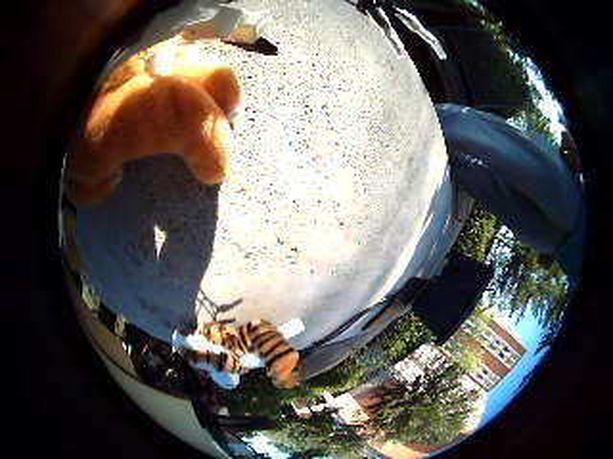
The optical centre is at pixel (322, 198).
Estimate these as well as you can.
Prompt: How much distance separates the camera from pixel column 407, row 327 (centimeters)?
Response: 275.9 centimeters from the camera.

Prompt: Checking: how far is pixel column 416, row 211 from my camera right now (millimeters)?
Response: 224 millimeters from the camera.

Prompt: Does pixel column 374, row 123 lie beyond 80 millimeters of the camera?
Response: Yes.

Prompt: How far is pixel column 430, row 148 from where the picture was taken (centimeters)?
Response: 18.7 centimeters from the camera.

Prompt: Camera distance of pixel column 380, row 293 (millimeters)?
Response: The depth is 290 millimeters.

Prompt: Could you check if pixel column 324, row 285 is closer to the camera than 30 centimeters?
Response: Yes.

